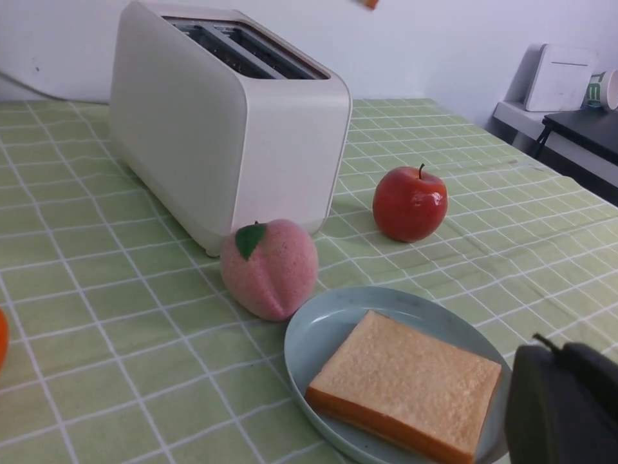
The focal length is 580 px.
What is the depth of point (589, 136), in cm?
115.9
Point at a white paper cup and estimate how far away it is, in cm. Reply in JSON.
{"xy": [604, 91], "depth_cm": 135.6}
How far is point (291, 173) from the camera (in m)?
0.50
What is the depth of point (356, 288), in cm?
50.7
